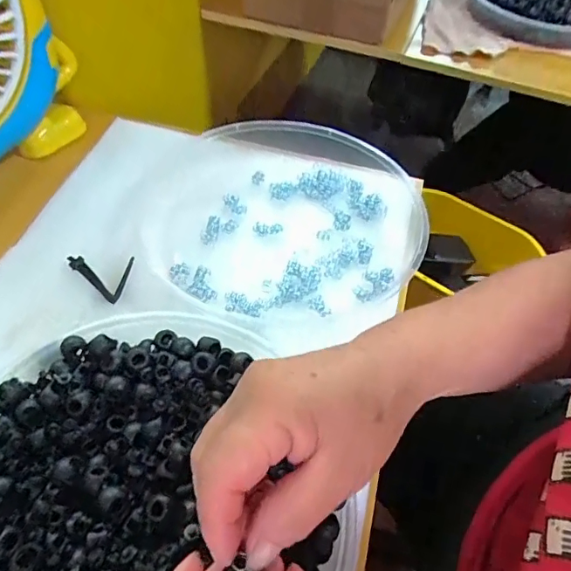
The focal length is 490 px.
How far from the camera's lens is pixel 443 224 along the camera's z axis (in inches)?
29.98

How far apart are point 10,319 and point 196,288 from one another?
0.475 ft

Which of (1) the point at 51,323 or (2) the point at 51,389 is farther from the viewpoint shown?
(1) the point at 51,323

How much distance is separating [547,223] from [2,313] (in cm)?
154.0

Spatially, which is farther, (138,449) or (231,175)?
(231,175)

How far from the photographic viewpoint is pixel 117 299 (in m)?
0.389

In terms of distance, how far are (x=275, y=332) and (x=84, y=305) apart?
15.4 cm

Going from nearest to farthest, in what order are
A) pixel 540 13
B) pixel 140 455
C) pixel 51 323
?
pixel 140 455 → pixel 51 323 → pixel 540 13

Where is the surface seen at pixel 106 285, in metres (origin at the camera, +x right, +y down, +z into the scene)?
(-0.145, 0.000, 0.394)

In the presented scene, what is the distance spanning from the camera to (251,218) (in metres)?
0.445

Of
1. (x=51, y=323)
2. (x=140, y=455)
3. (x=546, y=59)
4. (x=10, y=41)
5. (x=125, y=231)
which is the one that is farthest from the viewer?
(x=546, y=59)

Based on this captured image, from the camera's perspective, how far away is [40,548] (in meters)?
0.252

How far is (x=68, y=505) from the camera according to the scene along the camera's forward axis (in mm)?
266

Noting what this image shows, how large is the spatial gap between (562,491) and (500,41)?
2.904 ft

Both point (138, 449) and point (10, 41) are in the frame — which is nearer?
point (138, 449)

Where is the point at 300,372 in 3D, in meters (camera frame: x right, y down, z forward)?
(0.006, 0.036, 0.203)

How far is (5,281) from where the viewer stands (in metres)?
0.394

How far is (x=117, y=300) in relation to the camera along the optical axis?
389 mm

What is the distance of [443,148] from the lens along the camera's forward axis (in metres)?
1.197

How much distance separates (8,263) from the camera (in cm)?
40.3

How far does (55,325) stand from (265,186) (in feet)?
0.758

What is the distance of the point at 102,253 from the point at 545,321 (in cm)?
33.3

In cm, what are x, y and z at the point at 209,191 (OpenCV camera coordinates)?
(-7.2, -8.9, 46.0)
